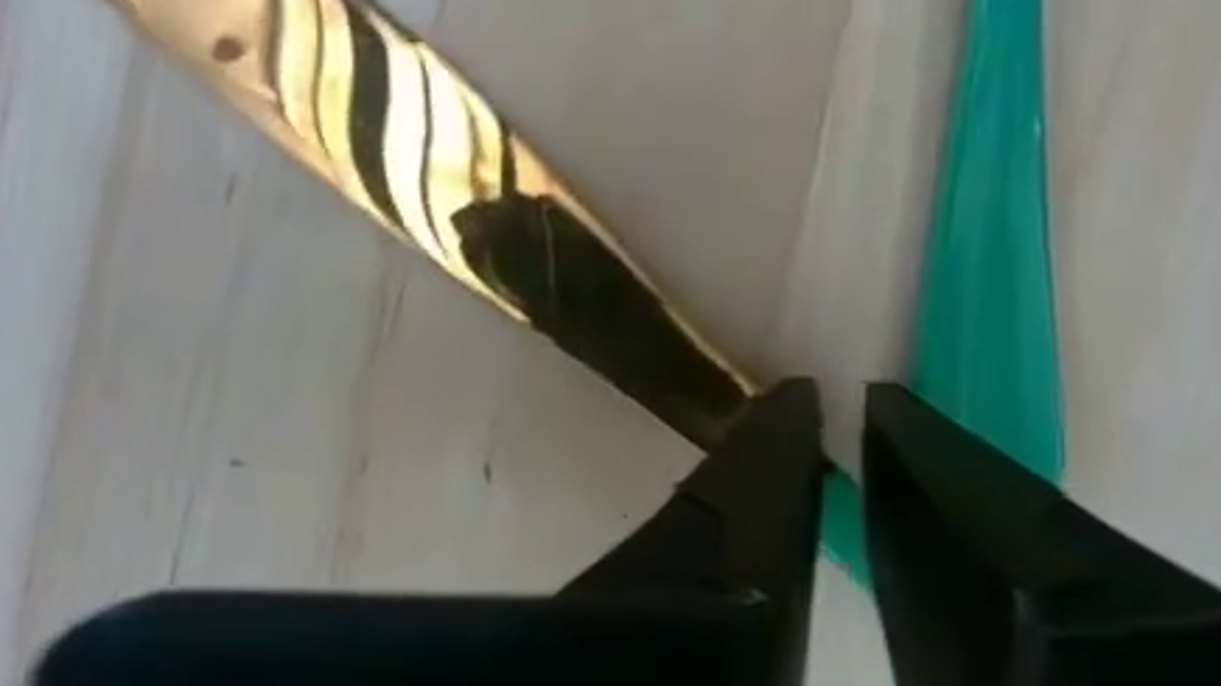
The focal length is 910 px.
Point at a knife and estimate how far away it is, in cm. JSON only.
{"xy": [329, 79], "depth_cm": 10.3}
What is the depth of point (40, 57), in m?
0.102
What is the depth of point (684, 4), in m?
0.107
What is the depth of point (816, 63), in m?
0.109
